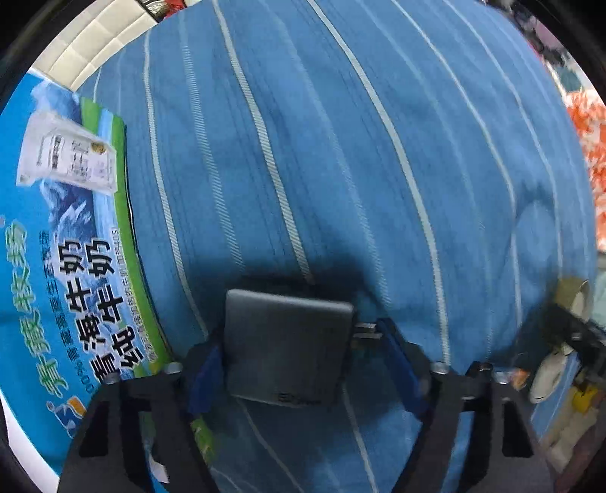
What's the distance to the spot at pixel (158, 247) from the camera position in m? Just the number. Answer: 0.114
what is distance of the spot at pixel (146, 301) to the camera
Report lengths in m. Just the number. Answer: 0.118
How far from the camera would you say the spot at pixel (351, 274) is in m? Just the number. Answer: 0.108
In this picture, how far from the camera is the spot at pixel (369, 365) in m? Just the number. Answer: 0.112
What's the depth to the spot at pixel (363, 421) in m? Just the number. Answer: 0.117
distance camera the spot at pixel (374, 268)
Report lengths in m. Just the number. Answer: 0.107
